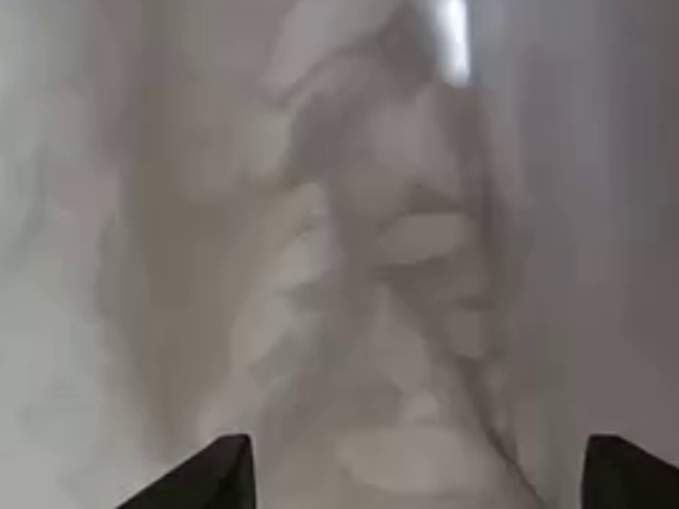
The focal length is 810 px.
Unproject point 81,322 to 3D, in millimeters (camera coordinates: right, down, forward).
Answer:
(-56, 15, 174)

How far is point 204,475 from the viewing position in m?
0.087

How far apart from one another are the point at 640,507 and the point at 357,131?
10.1cm

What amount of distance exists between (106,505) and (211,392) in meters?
0.037

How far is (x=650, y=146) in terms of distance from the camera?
177 mm

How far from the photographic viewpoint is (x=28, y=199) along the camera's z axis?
0.555ft

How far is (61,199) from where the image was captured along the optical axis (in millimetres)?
169

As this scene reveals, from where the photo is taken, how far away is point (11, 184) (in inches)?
6.65

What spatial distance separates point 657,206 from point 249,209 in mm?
89

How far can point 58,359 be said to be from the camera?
0.576 feet

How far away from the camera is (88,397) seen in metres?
0.177

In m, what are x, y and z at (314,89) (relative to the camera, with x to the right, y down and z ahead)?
(-0.005, -0.032, 0.165)

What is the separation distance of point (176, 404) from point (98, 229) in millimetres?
41

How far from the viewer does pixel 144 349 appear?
6.85 inches

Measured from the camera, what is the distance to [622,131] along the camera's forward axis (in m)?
0.177

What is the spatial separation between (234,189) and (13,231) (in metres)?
0.048

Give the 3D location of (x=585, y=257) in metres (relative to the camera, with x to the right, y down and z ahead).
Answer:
(0.054, 0.001, 0.180)
